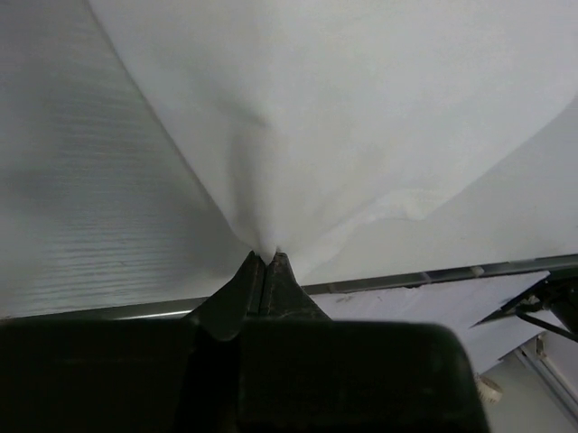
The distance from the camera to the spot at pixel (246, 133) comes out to 12.0 cm.
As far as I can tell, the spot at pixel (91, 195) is 11.4 cm from the camera.
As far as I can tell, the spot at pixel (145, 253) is 14.3 cm from the camera.
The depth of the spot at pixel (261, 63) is 10.4 cm.
